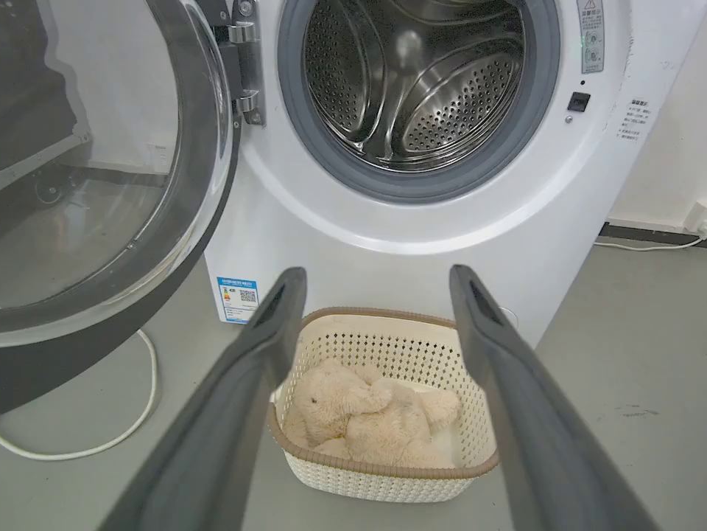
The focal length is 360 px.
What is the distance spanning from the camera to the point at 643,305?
839 mm

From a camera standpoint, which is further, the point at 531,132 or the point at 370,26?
the point at 370,26

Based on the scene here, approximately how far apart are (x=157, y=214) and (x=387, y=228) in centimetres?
31.6

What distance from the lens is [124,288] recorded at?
30.2cm

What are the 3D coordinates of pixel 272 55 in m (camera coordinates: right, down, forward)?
(-0.099, -0.254, 0.438)

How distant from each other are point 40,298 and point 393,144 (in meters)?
0.714

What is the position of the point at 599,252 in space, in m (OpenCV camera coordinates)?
(0.736, -0.037, 1.015)

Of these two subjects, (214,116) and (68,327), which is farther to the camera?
(214,116)

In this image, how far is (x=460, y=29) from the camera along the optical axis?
0.690 meters

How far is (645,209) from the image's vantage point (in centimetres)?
101.8

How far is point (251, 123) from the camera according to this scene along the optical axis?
487 mm

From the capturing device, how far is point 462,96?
0.739m

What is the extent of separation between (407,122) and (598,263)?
26.86 inches

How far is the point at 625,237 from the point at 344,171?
105.4 centimetres

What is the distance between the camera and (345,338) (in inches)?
23.66

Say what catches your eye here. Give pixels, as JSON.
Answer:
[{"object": "door", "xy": [60, 184]}]

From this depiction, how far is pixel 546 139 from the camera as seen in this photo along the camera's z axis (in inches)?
17.71

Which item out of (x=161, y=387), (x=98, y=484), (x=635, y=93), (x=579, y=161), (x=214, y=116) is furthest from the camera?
(x=161, y=387)
